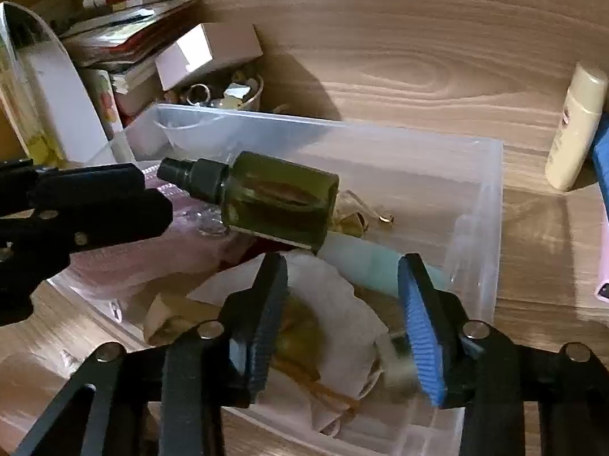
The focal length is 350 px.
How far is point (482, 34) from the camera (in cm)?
23.9
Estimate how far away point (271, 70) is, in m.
0.324
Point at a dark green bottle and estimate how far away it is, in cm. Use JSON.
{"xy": [265, 196], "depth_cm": 15.9}
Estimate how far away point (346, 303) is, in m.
0.146
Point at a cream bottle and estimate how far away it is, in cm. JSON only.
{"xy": [586, 97], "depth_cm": 19.1}
